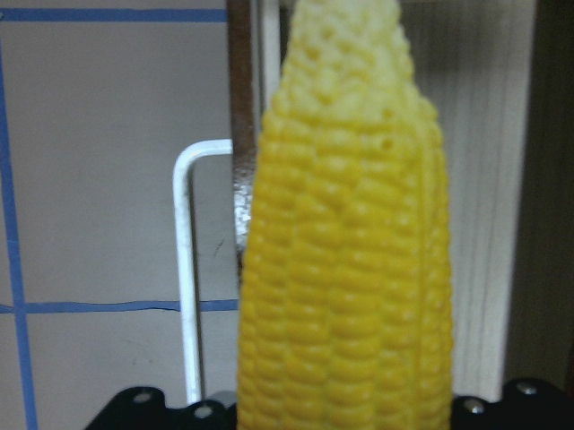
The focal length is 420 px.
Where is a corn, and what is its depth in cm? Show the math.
Pixel: (345, 342)
Opposite edges: (252, 215), (447, 215)
Span in the image = 447 − 252 = 195 px
Actual span ≈ 4.6 cm
Distance = focal length × actual span ÷ span in the image = 420 × 4.6 ÷ 195 = 9.9 cm
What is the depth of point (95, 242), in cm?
36.0
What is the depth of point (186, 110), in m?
0.346
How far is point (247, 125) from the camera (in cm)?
16.8
